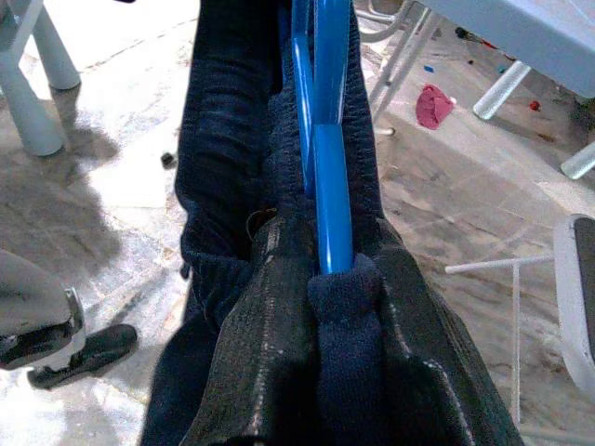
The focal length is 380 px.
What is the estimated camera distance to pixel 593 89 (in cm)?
39.9

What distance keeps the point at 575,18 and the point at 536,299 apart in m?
0.925

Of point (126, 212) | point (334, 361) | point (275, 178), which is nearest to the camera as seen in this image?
point (334, 361)

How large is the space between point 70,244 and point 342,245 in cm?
94.7

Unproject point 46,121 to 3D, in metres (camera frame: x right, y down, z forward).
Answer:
(-0.603, -0.240, 0.907)

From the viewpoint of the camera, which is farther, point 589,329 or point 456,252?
point 456,252

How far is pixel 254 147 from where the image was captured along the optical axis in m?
0.135

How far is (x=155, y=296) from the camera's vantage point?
845mm

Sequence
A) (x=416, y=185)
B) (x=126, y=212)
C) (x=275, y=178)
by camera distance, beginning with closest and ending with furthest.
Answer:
(x=275, y=178)
(x=126, y=212)
(x=416, y=185)

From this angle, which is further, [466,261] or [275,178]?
[466,261]

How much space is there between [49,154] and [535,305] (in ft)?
4.563

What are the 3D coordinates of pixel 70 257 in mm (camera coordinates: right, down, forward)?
(-506, 83, 844)

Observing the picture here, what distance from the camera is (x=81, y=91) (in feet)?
3.504

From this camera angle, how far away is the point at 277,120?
0.430ft

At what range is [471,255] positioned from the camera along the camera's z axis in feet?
3.709

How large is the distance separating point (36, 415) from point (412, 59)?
99.7 centimetres

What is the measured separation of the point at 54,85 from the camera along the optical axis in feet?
3.436

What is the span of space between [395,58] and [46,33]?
33.83 inches

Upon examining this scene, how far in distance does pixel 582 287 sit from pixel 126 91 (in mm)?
1201

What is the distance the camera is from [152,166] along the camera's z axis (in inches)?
39.79

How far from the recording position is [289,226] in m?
0.082

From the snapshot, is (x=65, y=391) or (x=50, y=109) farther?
(x=50, y=109)

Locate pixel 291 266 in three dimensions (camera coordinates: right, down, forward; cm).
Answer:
(-0.1, 0.8, 6.9)
